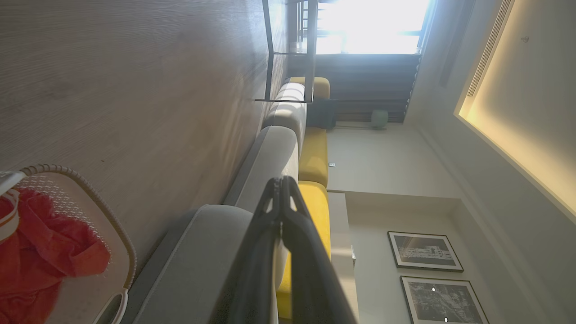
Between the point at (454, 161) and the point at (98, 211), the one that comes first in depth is the point at (98, 211).
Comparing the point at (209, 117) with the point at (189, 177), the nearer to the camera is the point at (189, 177).
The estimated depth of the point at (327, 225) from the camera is 1.79m.
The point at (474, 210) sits 2.37m from the camera.
